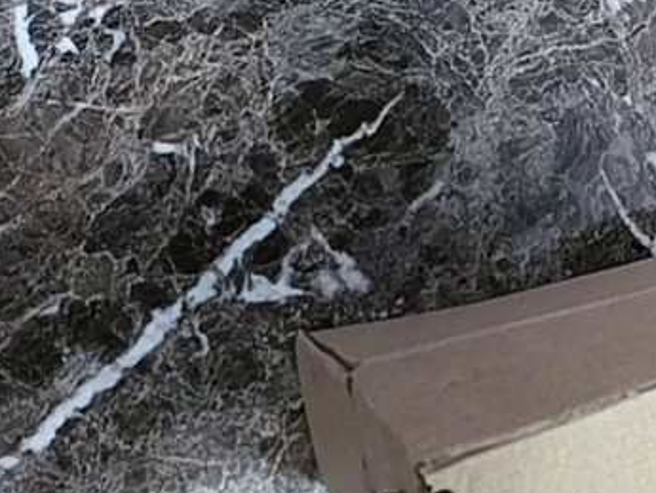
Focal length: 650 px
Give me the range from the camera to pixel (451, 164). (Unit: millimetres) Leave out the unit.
238

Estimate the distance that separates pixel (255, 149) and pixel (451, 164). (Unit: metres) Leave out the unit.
0.074

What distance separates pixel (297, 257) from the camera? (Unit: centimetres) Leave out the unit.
21.4

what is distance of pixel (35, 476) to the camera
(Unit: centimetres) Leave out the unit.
17.7

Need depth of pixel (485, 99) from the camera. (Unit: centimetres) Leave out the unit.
24.8

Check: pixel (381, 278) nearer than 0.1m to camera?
No.

